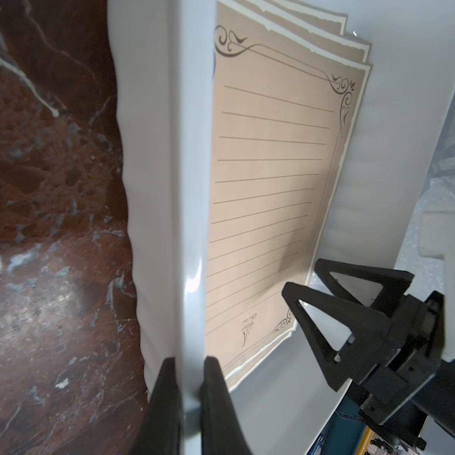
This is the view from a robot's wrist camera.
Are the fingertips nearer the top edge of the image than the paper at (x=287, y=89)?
No.
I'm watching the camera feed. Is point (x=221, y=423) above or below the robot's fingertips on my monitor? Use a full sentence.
Point (x=221, y=423) appears below the robot's fingertips in the photo.
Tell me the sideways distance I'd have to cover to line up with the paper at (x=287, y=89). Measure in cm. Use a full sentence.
Lining my fingers up with the paper at (x=287, y=89) takes a sideways move of 6.0 centimeters right.
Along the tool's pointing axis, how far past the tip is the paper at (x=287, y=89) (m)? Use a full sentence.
The approach-axis offset between the TCP and the paper at (x=287, y=89) is 0.117 meters.
